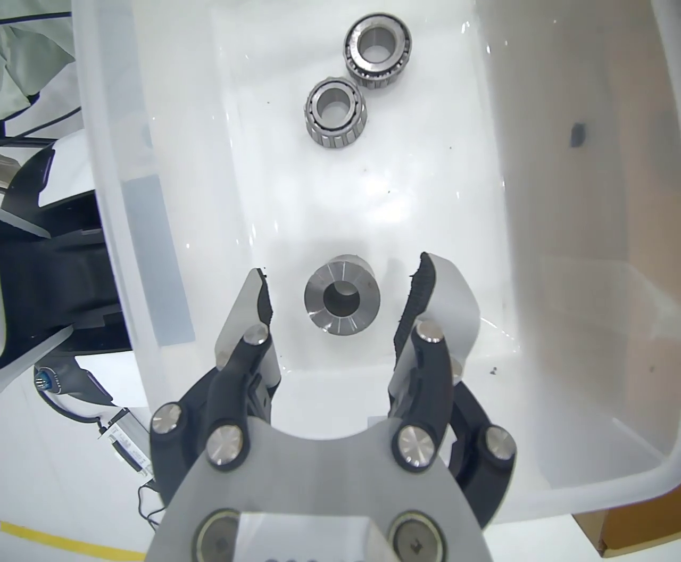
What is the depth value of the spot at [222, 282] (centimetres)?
18.5
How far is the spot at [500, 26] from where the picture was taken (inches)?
5.1
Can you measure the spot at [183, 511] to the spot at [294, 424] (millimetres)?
161
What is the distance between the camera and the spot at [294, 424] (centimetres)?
19.3
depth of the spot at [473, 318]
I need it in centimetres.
8.7
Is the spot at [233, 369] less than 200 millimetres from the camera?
Yes
